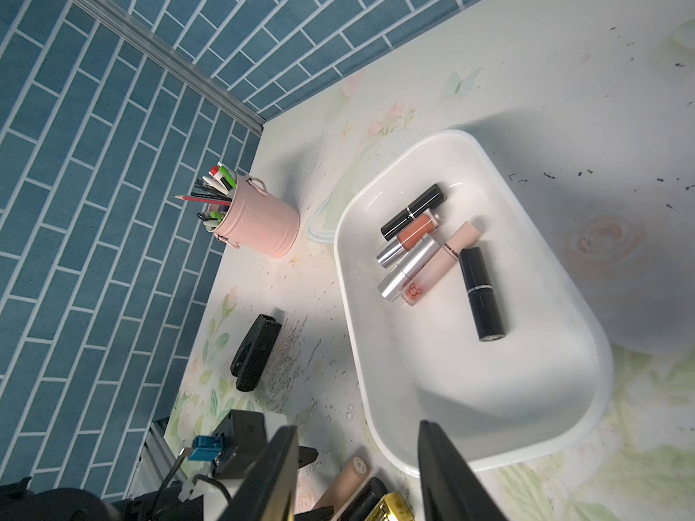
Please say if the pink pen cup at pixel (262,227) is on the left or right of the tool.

left

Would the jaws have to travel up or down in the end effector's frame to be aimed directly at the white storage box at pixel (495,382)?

down

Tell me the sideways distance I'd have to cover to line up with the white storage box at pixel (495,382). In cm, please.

11.5 cm to the right

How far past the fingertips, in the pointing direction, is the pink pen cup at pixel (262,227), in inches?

14.8 in

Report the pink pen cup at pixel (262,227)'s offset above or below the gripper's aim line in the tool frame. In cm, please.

6.6 cm down

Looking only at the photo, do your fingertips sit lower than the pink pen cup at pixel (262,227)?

yes

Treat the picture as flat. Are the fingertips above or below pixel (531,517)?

above

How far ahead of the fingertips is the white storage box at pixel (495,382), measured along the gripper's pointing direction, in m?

0.113 m

